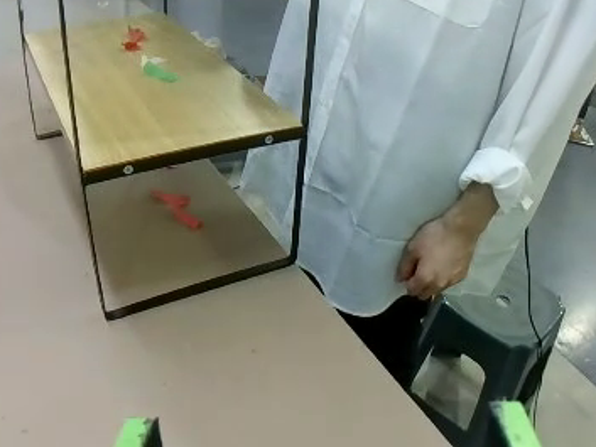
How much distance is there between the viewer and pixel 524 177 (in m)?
0.671

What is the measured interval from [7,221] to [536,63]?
2.052 ft

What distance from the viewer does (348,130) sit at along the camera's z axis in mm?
777

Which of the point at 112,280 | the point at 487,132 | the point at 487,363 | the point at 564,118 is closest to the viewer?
the point at 112,280

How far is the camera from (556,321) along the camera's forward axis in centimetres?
126.2

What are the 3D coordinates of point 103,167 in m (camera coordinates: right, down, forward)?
(-0.155, -0.045, 0.470)

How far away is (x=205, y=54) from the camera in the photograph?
2.248 ft

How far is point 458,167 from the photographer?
75.2cm

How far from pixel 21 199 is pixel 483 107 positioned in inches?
22.60

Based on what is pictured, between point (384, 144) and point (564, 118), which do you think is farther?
point (384, 144)

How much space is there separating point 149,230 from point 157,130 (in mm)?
177

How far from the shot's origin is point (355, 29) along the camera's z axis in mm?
716

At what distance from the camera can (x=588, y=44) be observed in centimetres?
58.1

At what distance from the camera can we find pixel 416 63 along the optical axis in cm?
68.4

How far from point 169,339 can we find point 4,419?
16.7 centimetres

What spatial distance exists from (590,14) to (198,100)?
1.369ft

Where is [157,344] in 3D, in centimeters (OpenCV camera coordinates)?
(-12.7, 10.9, 53.5)

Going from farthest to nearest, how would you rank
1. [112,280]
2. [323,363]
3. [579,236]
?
1. [579,236]
2. [112,280]
3. [323,363]

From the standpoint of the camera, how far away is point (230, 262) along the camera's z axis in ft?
2.085

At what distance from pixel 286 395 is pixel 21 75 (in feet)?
2.735

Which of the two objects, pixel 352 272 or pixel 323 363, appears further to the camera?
pixel 352 272

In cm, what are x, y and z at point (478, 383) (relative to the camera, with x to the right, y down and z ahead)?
(48.3, 42.6, 154.2)

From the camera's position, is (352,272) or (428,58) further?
(352,272)
